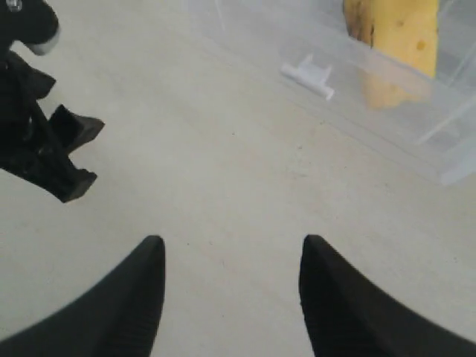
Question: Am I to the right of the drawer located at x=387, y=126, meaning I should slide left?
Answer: no

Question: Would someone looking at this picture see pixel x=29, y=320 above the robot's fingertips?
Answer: no

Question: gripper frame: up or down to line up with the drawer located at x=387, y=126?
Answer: down

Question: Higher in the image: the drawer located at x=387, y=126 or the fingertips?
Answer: the drawer located at x=387, y=126

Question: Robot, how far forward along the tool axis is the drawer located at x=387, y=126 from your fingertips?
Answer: 10.2 inches

